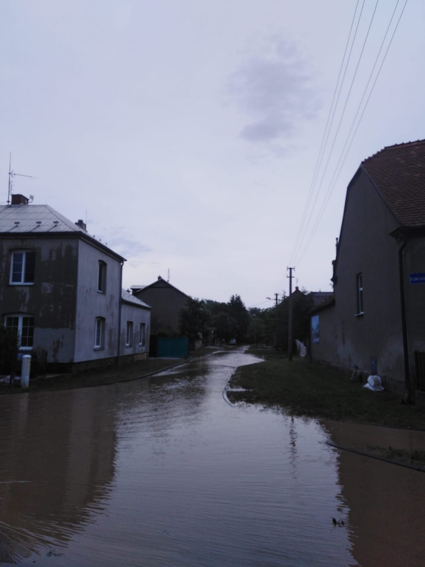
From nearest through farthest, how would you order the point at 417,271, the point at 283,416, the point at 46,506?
1. the point at 46,506
2. the point at 283,416
3. the point at 417,271

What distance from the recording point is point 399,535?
4.13 metres

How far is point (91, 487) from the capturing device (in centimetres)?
546

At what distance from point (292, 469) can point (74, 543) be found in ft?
10.5

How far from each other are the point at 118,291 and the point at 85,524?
2268cm

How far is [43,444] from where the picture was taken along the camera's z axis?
7.57 meters

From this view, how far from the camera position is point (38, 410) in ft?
36.1

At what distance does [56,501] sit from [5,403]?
821cm

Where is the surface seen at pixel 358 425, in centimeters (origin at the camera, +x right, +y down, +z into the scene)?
(288, 279, 900)

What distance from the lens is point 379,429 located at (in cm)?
856

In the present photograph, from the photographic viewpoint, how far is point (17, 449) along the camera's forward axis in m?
7.19

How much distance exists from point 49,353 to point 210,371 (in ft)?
25.1

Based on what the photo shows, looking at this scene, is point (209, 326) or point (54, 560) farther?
point (209, 326)

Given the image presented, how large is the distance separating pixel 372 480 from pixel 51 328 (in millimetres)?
16372

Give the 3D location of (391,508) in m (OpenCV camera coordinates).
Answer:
(1.85, 2.33, 4.73)

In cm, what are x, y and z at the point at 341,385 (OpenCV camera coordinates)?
(444, 352, 1573)

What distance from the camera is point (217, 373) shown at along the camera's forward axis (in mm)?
21672

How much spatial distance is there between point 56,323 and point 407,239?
46.4ft

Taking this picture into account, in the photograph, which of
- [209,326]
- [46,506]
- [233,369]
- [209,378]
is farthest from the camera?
[209,326]

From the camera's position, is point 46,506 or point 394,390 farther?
point 394,390

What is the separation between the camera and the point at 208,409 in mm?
11266

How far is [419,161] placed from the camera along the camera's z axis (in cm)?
1538
